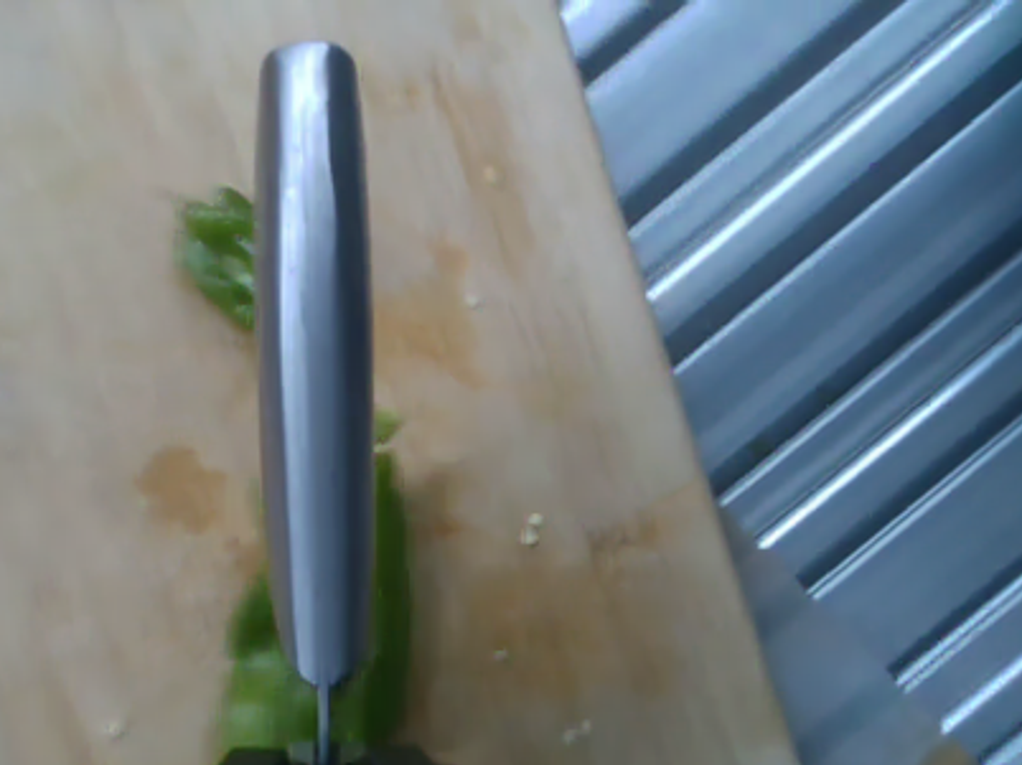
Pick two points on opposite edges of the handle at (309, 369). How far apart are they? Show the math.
Actual size: about 1.4 cm
Endpoints: (261, 370), (370, 368)
Size in pixels = sqrt((370 - 261)^2 + (370 - 368)^2) = 109 px
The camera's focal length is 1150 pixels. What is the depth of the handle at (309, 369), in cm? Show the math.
Distance from the camera = focal length * actual size / size in pixels = 1150 * 1.4 / 109 = 14.8 cm
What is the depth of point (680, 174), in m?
0.343
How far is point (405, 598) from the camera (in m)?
0.315
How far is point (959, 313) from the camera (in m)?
0.346
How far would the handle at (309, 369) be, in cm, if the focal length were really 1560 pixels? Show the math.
Distance from the camera = focal length * actual size / size in pixels = 1560 * 1.4 / 109 = 20.0 cm
